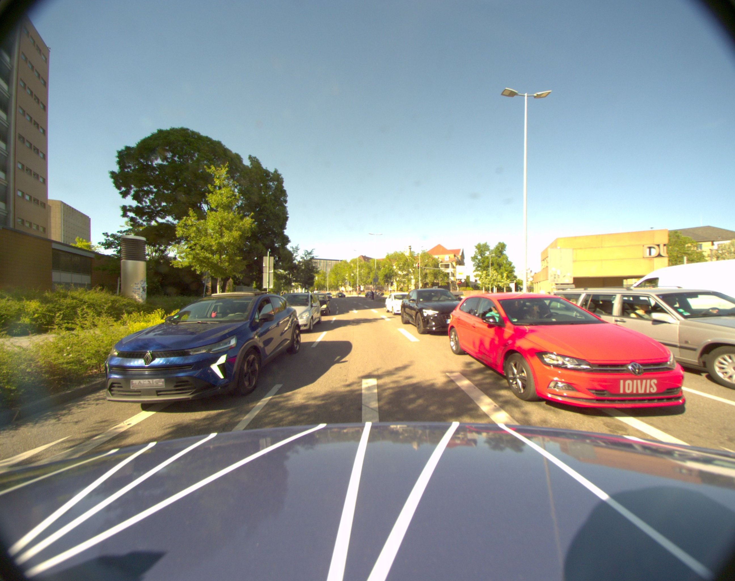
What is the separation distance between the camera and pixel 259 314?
5.53m

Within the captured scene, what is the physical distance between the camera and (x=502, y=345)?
3933 mm

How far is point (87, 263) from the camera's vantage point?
2215 centimetres

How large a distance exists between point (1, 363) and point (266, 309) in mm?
4025

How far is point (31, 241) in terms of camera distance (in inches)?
626

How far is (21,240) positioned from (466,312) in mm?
24797

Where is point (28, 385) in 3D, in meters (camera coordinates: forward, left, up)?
(3.88, 5.11, -1.38)

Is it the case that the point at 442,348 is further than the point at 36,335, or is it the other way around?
the point at 36,335

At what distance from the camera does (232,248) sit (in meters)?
9.58

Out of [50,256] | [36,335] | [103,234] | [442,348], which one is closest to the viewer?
[442,348]

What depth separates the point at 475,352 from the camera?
4799 mm

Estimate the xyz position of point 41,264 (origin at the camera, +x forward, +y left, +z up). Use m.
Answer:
(16.74, 21.23, 1.89)

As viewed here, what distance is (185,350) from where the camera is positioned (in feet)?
11.2

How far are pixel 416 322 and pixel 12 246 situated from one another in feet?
74.7

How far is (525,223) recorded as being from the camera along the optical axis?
13927 millimetres

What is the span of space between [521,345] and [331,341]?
6351 mm

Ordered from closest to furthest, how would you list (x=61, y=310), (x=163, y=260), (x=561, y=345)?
1. (x=561, y=345)
2. (x=61, y=310)
3. (x=163, y=260)

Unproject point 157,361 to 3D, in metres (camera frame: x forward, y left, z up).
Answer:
(3.18, 2.60, -0.84)

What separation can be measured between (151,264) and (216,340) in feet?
58.8

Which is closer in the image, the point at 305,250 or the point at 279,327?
the point at 279,327

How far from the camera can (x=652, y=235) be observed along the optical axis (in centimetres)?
2673

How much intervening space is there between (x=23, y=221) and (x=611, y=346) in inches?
2300

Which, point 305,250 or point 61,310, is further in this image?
point 305,250
